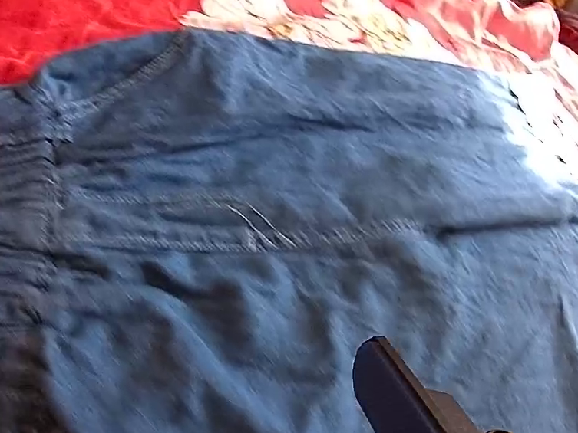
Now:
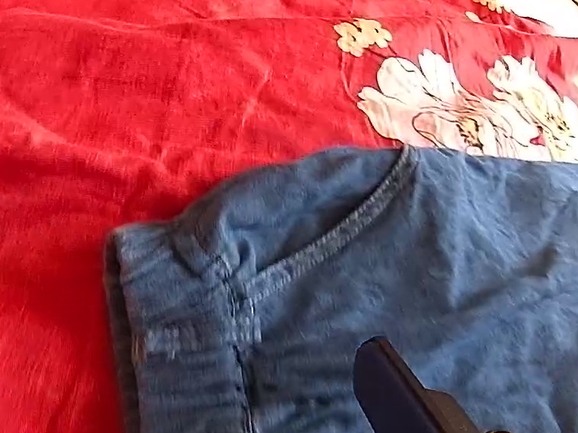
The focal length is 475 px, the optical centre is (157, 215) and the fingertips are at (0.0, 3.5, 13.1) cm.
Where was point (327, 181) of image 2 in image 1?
[121, 46]
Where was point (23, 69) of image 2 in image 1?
out of view
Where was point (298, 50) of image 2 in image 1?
out of view
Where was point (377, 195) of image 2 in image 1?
[163, 56]
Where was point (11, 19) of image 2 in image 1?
out of view
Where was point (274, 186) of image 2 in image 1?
[83, 52]
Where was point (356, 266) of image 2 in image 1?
[145, 98]
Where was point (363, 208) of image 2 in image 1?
[152, 64]
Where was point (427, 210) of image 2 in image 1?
[204, 61]
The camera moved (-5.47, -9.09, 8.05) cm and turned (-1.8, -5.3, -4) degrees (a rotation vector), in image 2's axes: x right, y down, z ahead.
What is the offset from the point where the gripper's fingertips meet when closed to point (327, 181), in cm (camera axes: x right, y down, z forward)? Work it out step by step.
Same point in image 1: (121, 46)
Lens distortion: small
Corrected for the turn = (121, 46) rotated by (1.8, 5.3, 4) degrees = (177, 29)
Shift in y = 29 − 181 = -152 px
Pixels from centre = 29 − 215 = -186 px
Depth = (focal length × move down − pixels from centre × move ahead) ÷ shift = (475 × (-9.09) − (-186) × 8.05) ÷ (-152) = (-4317.75 − (-1497.3)) ÷ (-152) = -2820.45 ÷ (-152) = 18.6 cm
Right of the camera ≈ 7.0 cm
Down from the camera ≈ -1.4 cm
Offset = (right, down, depth) − fingertips = (7.0, -1.4, 18.6) − (0.0, 3.5, 13.1) = (7.0, -4.9, 5.5) cm
Between the fingers? no
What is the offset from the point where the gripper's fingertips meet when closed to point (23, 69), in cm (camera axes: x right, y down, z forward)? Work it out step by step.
Same point in image 1: out of view, so can't triangulate
Estimated depth ≈ 23.4 cm
Right of the camera ≈ -7.0 cm
Down from the camera ≈ -7.7 cm
Offset = (right, down, depth) − fingertips = (-7.0, -7.7, 23.4) − (0.0, 3.5, 13.1) = (-7.0, -11.2, 10.3) cm
Between the fingers? no
